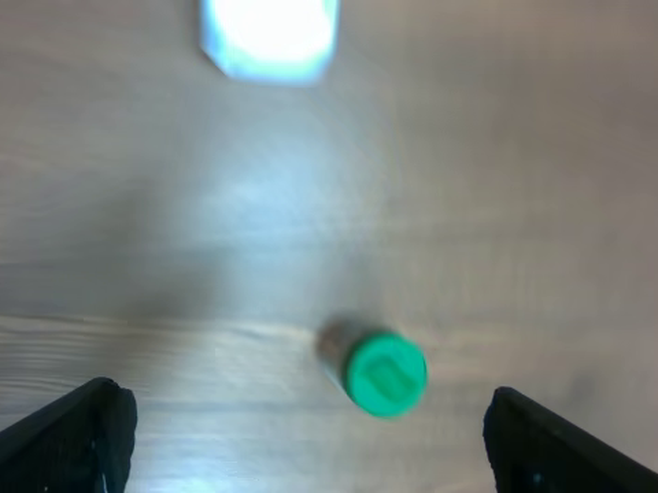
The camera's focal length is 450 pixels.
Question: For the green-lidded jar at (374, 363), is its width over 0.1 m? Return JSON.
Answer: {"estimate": false}

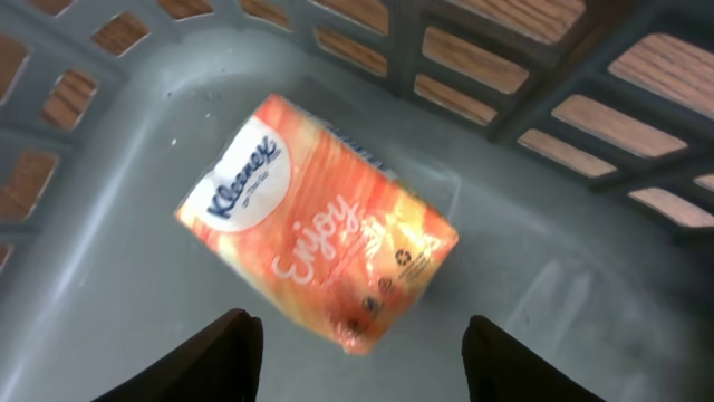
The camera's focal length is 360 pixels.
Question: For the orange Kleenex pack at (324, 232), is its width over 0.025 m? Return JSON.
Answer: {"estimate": true}

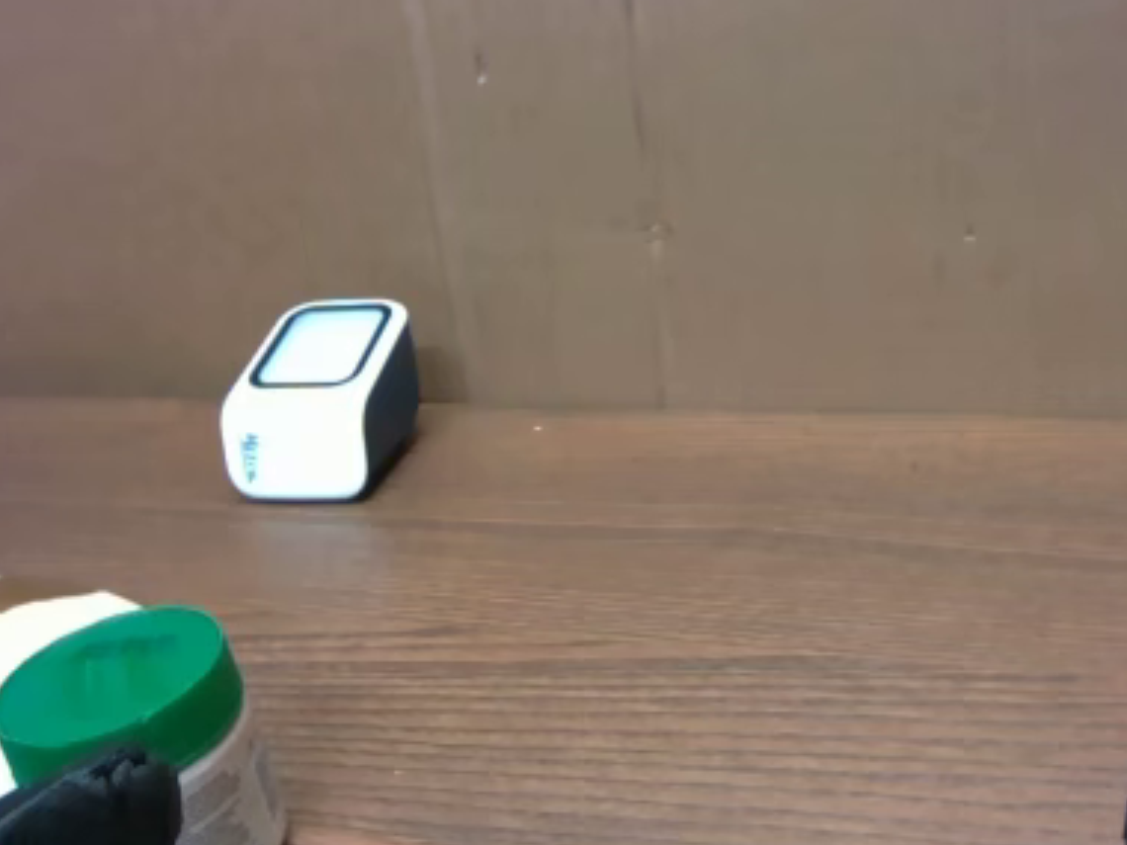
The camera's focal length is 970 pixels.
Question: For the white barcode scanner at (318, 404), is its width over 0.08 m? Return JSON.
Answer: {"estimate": true}

